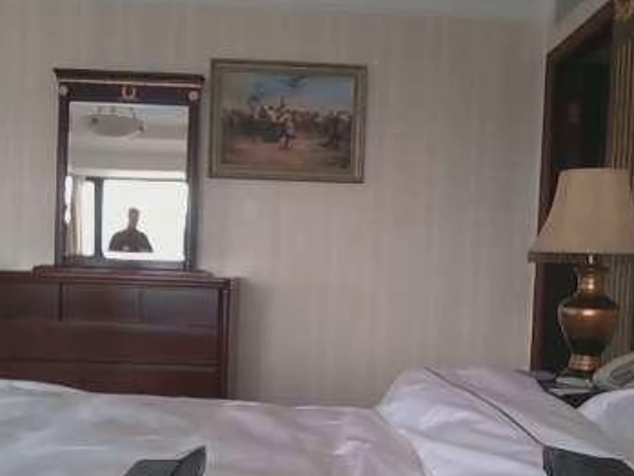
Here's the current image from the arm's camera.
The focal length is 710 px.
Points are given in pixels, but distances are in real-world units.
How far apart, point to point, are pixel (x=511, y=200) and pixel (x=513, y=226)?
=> 0.4 feet
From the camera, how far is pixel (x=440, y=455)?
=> 3.6 feet
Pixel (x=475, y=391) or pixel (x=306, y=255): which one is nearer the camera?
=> Pixel (x=475, y=391)
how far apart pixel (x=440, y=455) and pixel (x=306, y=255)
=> 8.6 feet
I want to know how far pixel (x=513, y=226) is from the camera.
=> 12.2 feet
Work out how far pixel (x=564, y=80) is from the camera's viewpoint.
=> 11.7 feet
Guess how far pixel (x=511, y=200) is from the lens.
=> 12.2 feet
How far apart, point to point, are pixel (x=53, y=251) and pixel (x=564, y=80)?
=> 8.8 feet
